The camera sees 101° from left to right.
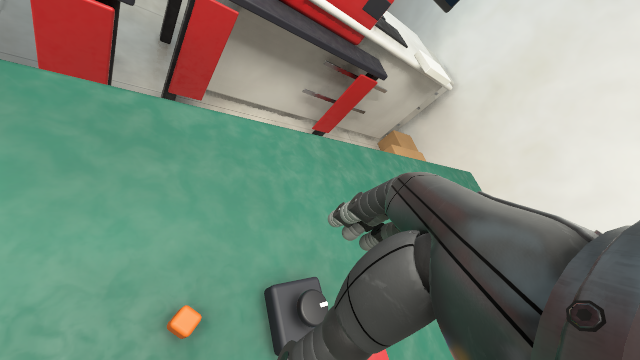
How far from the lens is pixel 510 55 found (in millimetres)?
2137

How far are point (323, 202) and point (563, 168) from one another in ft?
6.788

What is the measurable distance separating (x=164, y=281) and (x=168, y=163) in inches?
7.80

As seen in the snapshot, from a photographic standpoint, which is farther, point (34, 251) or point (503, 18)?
point (503, 18)

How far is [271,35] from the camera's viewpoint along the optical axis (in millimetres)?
1380

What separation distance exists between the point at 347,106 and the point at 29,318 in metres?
1.702

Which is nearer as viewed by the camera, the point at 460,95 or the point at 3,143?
the point at 3,143

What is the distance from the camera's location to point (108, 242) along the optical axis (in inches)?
13.93

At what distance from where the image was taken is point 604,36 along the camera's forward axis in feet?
5.696

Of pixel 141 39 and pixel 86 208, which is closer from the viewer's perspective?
pixel 86 208

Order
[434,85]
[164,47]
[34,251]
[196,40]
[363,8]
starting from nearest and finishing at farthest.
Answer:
[34,251], [196,40], [363,8], [164,47], [434,85]

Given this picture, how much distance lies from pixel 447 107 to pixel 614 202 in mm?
1341

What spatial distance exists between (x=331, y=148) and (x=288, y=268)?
0.397 metres

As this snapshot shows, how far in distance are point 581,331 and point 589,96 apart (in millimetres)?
2542

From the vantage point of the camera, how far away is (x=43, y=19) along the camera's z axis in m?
0.680

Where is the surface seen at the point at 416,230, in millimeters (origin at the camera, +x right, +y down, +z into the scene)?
(30, 16, 82)

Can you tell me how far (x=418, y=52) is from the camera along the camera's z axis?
1820 mm

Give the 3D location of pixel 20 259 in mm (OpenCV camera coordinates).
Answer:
(-338, 90, 299)

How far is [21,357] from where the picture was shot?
265 millimetres

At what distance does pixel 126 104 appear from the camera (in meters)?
0.469

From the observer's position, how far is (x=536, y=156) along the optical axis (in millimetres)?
1959

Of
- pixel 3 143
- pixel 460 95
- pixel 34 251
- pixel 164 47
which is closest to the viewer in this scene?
pixel 34 251

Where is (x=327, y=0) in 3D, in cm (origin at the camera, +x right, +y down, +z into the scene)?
(3.6, -86.2, 127.2)
